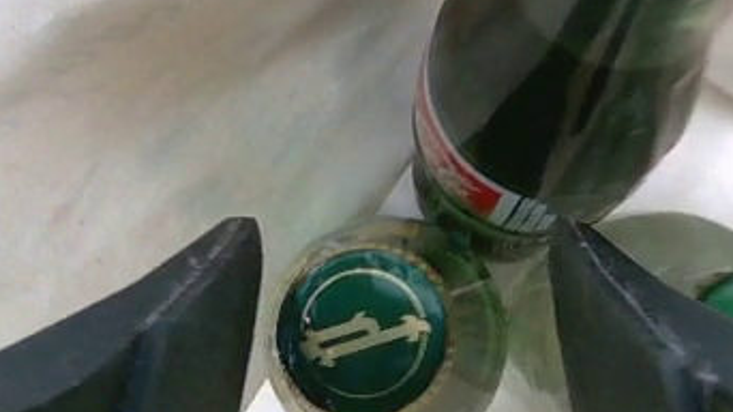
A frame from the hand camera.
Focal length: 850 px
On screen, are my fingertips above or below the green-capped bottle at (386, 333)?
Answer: Above.
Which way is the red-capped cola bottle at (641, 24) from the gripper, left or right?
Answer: Right.
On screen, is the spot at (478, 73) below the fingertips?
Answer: No.
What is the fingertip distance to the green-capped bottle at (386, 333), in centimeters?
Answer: About 2.7cm.
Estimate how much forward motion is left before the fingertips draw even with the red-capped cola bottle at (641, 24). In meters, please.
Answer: About 0.006m.
